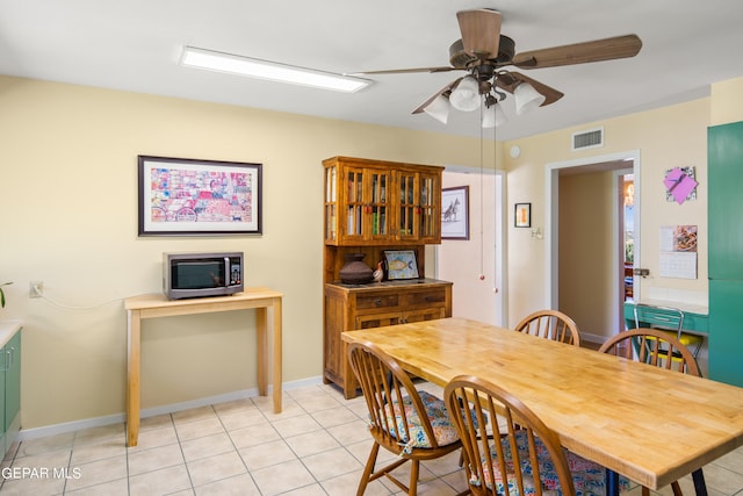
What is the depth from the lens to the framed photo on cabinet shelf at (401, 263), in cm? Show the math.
Opposite edges: (384, 266), (418, 266)
Physical span across the view ≈ 32.5 cm
Apparent span = 418 - 384 = 34 px
Focal length ≈ 450 px
Depth = focal length * physical span / apparent span = 450 * 32.5 / 34 = 430.1 cm
